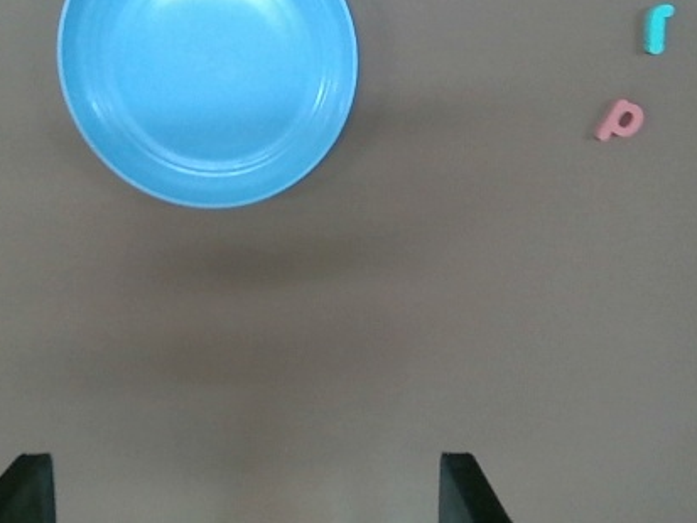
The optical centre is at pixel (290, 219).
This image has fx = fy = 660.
**What is the position of the pink letter relative to the gripper's fingertip point, as x, y, z in inches with camera axes x right, y forward, z up?**
10.0, 12.3, 5.4

